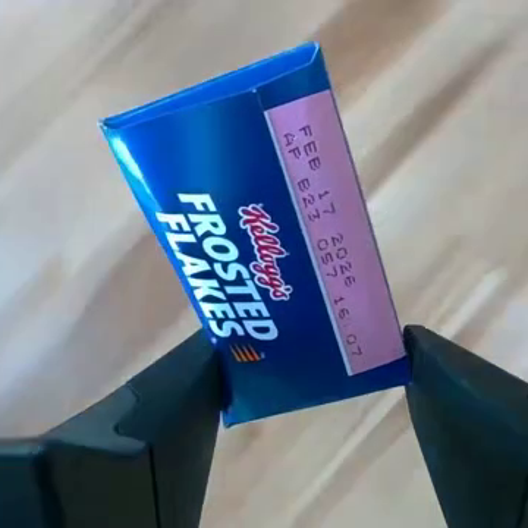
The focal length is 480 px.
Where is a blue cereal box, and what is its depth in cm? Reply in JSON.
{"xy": [232, 153], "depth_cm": 8.2}
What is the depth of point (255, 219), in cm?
8.7
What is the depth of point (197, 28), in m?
0.262
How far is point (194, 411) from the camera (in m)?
0.076
